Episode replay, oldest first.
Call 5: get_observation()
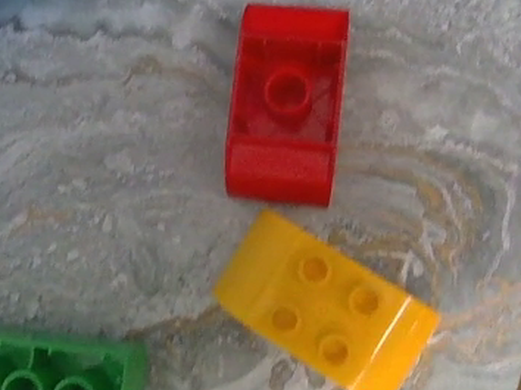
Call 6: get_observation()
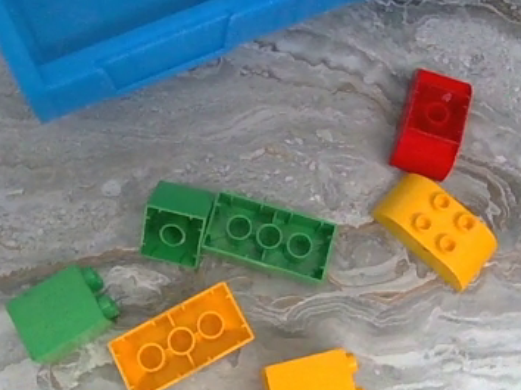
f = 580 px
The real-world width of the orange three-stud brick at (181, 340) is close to 3.2 cm.
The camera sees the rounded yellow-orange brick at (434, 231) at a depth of 30.0 cm.
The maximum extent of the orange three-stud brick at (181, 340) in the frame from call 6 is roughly 6.5 cm.
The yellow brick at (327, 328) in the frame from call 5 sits 16.0 cm from the camera.
